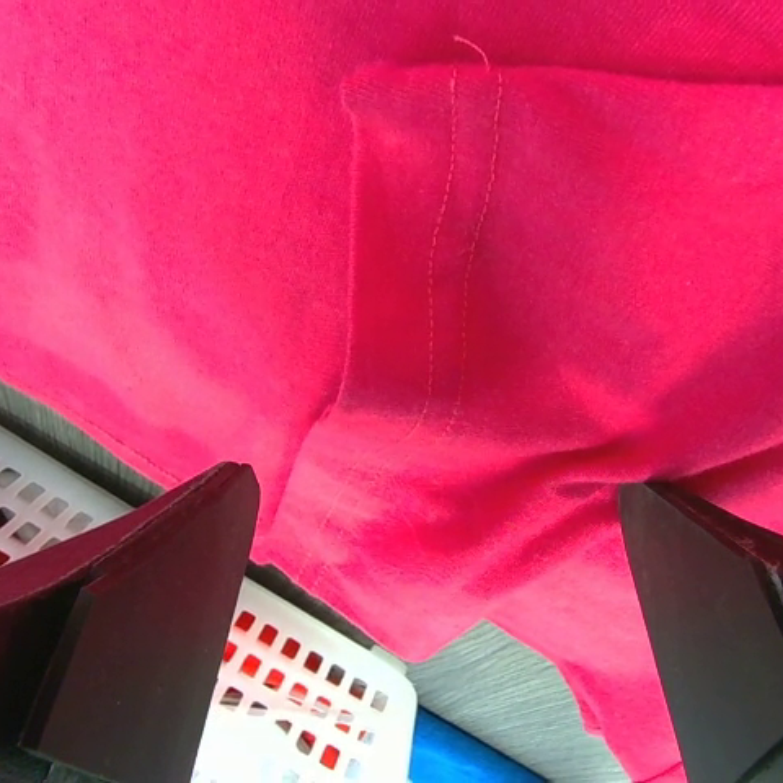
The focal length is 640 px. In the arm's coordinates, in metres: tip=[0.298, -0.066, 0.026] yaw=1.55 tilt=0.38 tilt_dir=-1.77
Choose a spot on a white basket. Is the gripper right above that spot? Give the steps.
White basket: at (312, 708)
Where the gripper would land: (439, 473)
Gap right in the picture ≈ -0.042 m
Gap up in the picture ≈ -0.135 m
Picture right, in the arm's axes = (cos(yaw), sin(yaw)) = (cos(1.55), sin(1.55)) = (0.021, 1.000)
Picture up, in the arm's axes = (-sin(yaw), cos(yaw)) = (-1.000, 0.021)
Move = gap right × picture right + gap up × picture up = -0.042 × (0.021, 1.000) + (-0.135) × (-1.000, 0.021) = (0.134, -0.045) m
Goal = tip + move = (0.298, -0.066) + (0.134, -0.045) = (0.432, -0.111) m
Distance to move = √(0.134² + (-0.045)²) = 0.141 m
Lined up (within 0.02 m)? 0.141 ≥ 0.02, so no
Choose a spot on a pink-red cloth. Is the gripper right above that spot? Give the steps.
Pink-red cloth: at (457, 286)
Where the gripper would land: (439, 473)
Gap right in the picture ≈ 0.001 m
Gap up in the picture ≈ 0.047 m
Picture right, in the arm's axes = (cos(yaw), sin(yaw)) = (cos(1.55), sin(1.55)) = (0.021, 1.000)
Picture up, in the arm's axes = (-sin(yaw), cos(yaw)) = (-1.000, 0.021)
Move = gap right × picture right + gap up × picture up = 0.001 × (0.021, 1.000) + 0.047 × (-1.000, 0.021) = (-0.047, 0.002) m
Goal = tip + move = (0.298, -0.066) + (-0.047, 0.002) = (0.251, -0.064) m
Distance to move = √((-0.047)² + 0.002²) = 0.047 m
Lined up (within 0.02 m)? 0.047 ≥ 0.02, so no
